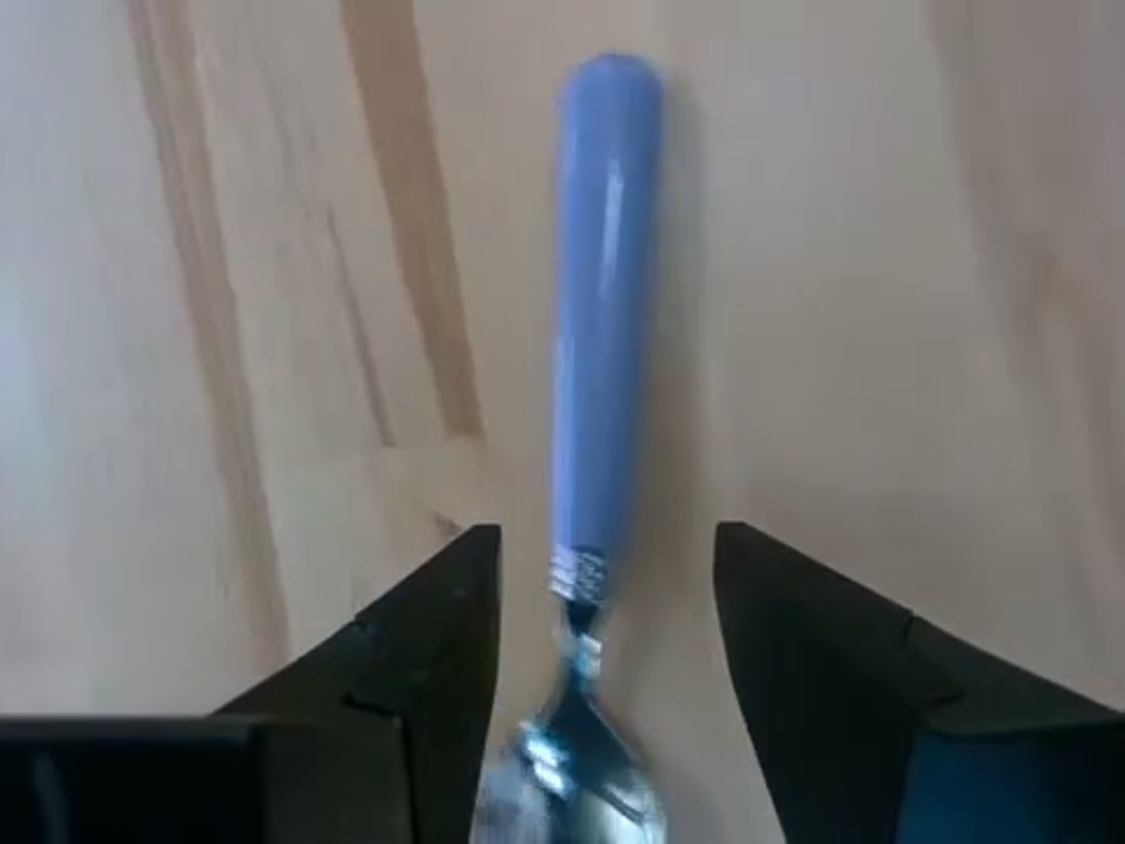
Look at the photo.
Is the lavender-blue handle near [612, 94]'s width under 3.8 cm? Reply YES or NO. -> YES.
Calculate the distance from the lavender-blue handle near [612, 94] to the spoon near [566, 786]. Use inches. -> 4.7 in.
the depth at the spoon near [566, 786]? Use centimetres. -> 13.3 cm.
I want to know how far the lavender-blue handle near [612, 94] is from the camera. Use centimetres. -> 12.5 cm.
